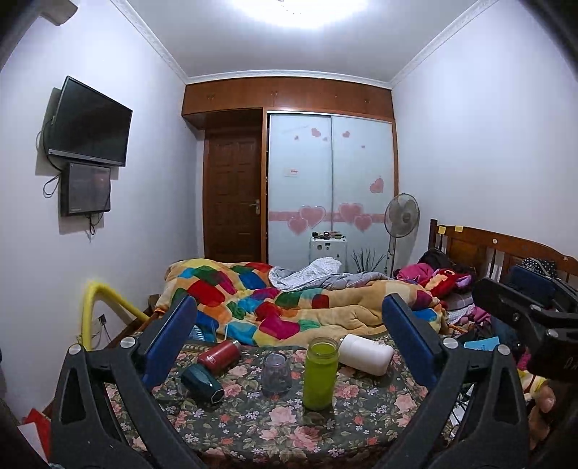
* **nearer item, the red cup near column 219, row 355 vs the green cup near column 320, row 373:** The green cup.
* **estimated depth of the fan near column 401, row 216:** 74.0 in.
* **pixel column 298, row 384 depth:** 17.4 in.
